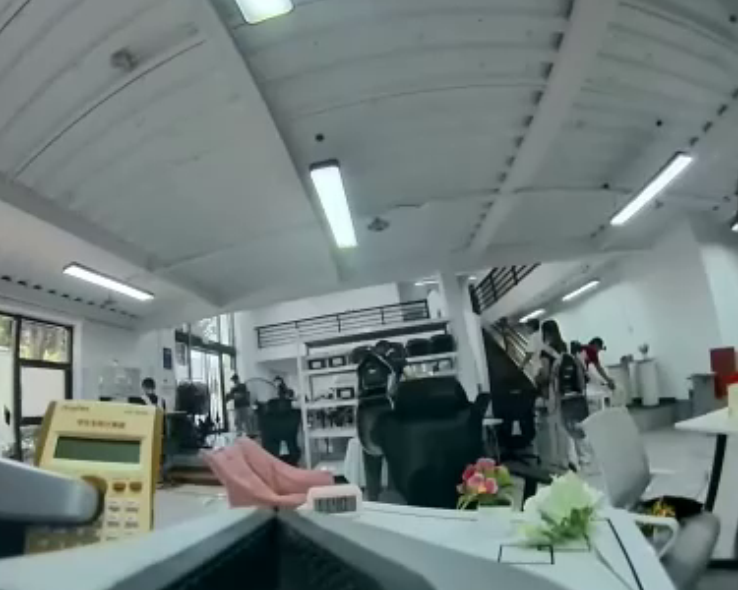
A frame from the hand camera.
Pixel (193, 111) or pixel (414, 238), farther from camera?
pixel (414, 238)

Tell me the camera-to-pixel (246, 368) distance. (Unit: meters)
4.14 meters

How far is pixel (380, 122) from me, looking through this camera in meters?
2.17 meters

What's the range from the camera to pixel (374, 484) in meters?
2.17 meters

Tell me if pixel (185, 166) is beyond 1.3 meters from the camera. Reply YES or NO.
YES

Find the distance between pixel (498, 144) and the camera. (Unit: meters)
2.56 meters

